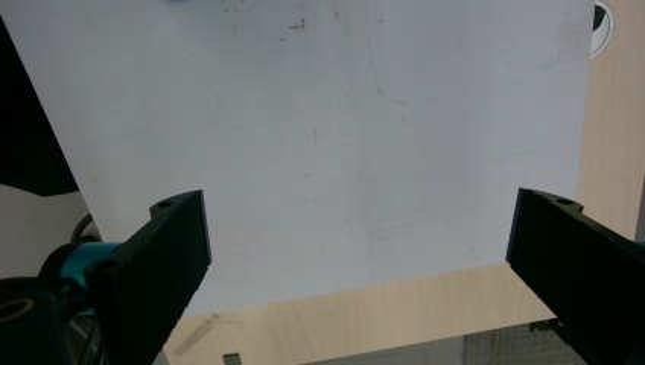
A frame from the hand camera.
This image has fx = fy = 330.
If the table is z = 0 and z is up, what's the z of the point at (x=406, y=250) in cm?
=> Roughly 1.8 centimeters
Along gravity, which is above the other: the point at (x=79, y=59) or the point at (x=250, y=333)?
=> The point at (x=79, y=59)
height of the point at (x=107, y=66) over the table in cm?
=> Roughly 2.0 centimeters
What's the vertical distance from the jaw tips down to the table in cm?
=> Roughly 23.3 centimeters
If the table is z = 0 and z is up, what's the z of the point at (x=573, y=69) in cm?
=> Roughly 1.8 centimeters
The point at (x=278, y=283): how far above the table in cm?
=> Roughly 1.9 centimeters
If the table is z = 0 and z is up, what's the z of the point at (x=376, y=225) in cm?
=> Roughly 1.8 centimeters
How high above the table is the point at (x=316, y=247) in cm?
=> Roughly 1.8 centimeters
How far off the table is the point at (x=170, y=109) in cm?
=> Roughly 2.0 centimeters
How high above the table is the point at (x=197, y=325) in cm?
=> Roughly 0.0 centimeters
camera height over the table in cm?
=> Roughly 33.7 centimeters
